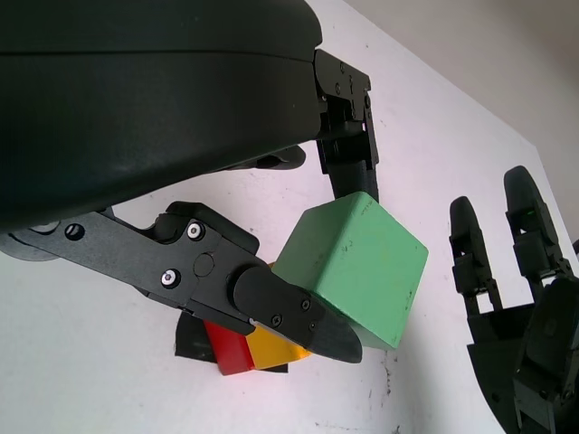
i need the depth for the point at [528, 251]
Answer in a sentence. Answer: Seen from the camera, the point at [528, 251] lies at a depth of 262 mm.
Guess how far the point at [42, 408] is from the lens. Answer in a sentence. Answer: The camera sees the point at [42, 408] at a depth of 184 mm.
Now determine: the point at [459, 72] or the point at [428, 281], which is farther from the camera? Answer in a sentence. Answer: In this photo, of the point at [459, 72] and the point at [428, 281], the more distant one is the point at [459, 72].
